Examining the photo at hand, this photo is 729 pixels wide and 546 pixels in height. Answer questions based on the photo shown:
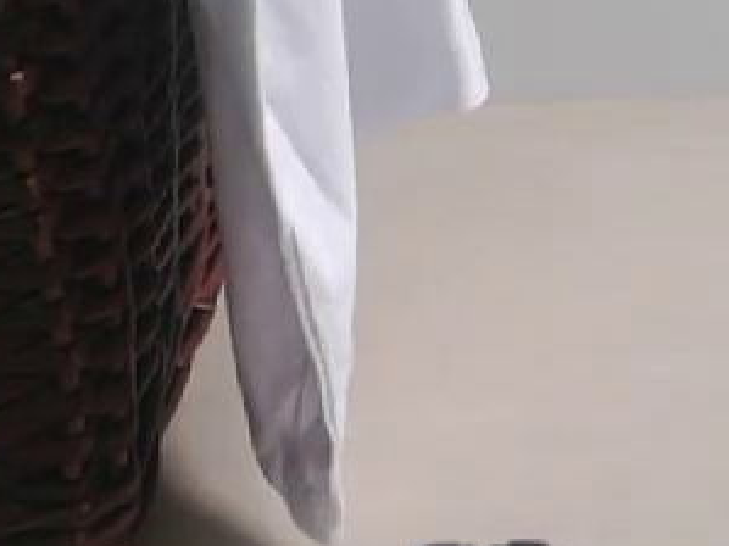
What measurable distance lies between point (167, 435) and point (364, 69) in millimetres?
145

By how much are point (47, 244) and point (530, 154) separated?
35.4 cm

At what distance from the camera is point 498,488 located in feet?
1.33

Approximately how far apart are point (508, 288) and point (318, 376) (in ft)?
0.63

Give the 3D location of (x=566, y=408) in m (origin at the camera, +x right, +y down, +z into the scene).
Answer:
(0.075, 0.050, 0.441)

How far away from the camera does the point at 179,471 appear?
41.4cm

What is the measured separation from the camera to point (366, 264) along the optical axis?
1.734 ft

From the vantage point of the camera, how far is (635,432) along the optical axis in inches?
16.83

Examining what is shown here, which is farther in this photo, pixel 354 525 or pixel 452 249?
pixel 452 249

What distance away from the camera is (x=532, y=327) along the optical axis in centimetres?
48.5

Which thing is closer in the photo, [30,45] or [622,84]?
[30,45]

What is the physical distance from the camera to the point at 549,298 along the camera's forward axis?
50.4 cm

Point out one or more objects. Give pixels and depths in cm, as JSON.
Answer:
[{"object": "white T-shirt", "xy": [293, 171], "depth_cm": 31.3}]

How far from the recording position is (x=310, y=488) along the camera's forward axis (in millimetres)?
354

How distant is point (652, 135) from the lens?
0.64 meters

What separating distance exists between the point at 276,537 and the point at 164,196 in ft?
0.38

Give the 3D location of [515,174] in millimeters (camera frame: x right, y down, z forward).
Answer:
(76, -50, 601)

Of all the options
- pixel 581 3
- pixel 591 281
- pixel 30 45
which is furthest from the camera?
pixel 581 3
